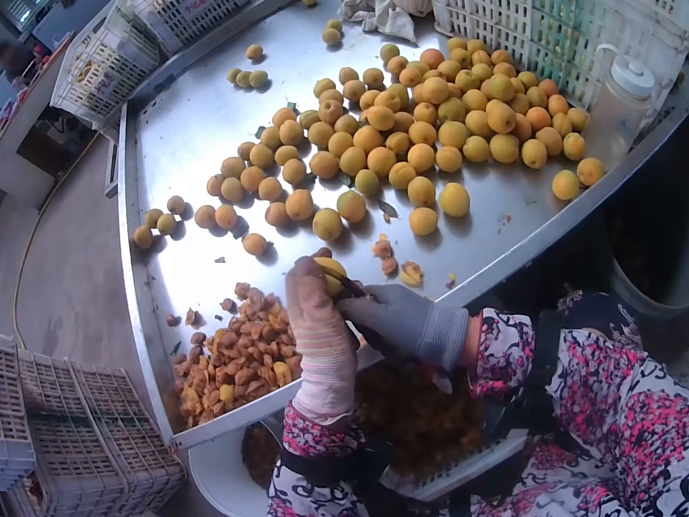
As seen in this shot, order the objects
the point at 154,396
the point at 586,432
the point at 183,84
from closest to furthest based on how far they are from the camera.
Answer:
the point at 586,432
the point at 154,396
the point at 183,84

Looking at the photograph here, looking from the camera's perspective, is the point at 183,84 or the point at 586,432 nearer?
the point at 586,432

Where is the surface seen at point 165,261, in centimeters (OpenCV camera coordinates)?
(-36.4, 0.8, 60.7)

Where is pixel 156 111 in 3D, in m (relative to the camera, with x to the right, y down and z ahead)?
(-0.557, -0.426, 0.797)

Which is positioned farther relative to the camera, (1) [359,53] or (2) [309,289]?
(1) [359,53]

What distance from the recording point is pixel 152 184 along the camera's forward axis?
2.230 feet

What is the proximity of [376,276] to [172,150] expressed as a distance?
590 mm

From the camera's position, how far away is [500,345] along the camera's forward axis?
24.7 centimetres

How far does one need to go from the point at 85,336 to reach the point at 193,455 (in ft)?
3.142

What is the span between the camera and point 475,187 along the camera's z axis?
470mm

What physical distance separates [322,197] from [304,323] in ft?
1.002

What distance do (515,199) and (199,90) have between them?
0.807 m

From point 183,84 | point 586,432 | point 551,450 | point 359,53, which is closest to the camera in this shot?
point 586,432

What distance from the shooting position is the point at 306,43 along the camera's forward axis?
2.303ft

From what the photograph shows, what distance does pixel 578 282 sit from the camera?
0.547 m

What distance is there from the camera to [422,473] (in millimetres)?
548

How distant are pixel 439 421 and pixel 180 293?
0.537 meters

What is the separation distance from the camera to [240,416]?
0.394 meters

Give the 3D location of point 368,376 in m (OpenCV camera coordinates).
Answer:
(0.050, 0.251, 0.678)

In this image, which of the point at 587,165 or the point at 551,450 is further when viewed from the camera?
the point at 587,165

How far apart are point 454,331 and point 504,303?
0.368 meters

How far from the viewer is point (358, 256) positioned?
49.4 centimetres

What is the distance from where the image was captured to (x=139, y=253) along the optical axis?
0.593 metres
